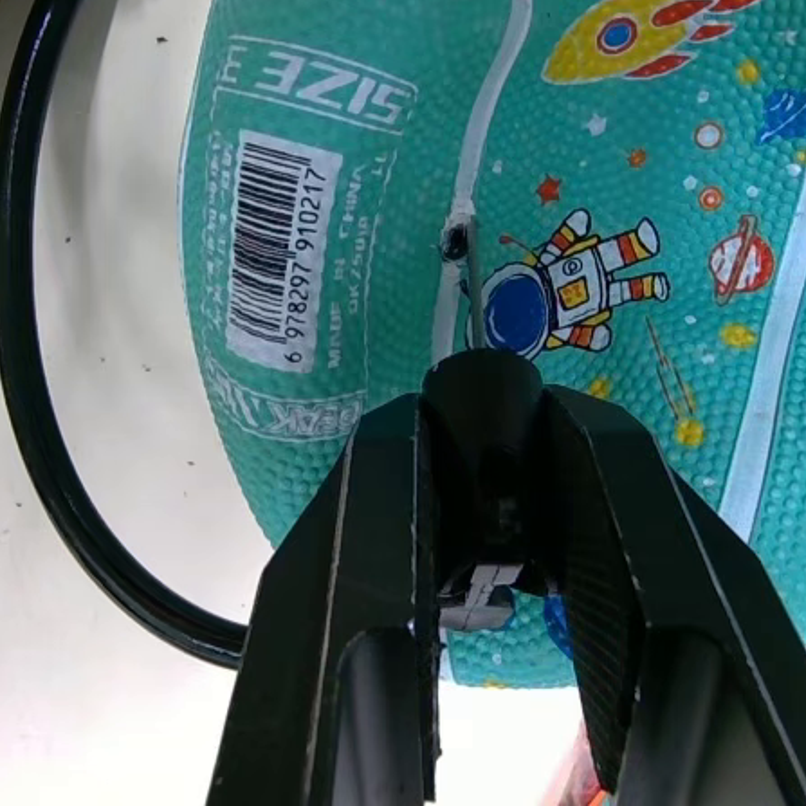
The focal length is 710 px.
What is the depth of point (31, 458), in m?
0.12
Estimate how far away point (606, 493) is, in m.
0.07
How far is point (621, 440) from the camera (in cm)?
7.8
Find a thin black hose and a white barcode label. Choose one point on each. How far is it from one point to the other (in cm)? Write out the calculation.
Thin black hose: at (188, 626), depth ≈ 11.6 cm
White barcode label: at (283, 179), depth ≈ 10.0 cm
Offset in the image plane ≈ 7.2 cm
Depth offset = 11.6 - 10.0 = 1.6 cm
Straight-line distance = √(offset in the image plane² + depth offset²) = √(7.2² + 1.6²) = 7.4 cm
